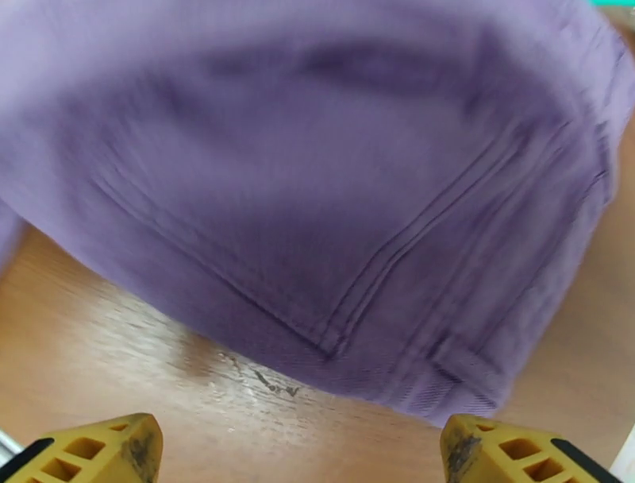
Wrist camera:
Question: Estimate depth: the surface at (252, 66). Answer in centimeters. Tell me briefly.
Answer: Depth: 11.3 cm.

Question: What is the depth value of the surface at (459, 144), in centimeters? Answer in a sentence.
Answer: I'd say 12.4 cm.

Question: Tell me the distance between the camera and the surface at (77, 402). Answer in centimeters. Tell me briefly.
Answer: Looks like 12.4 cm.

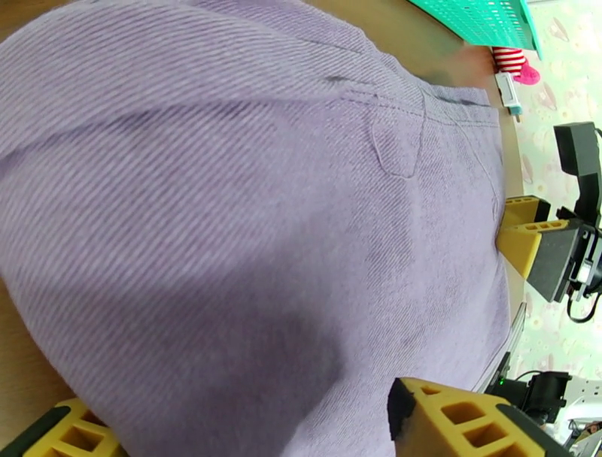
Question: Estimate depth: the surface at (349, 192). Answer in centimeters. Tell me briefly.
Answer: Depth: 10.1 cm.

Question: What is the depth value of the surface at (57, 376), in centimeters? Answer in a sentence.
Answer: I'd say 6.3 cm.

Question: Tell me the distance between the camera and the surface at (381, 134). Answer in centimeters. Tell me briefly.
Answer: Looks like 10.8 cm.

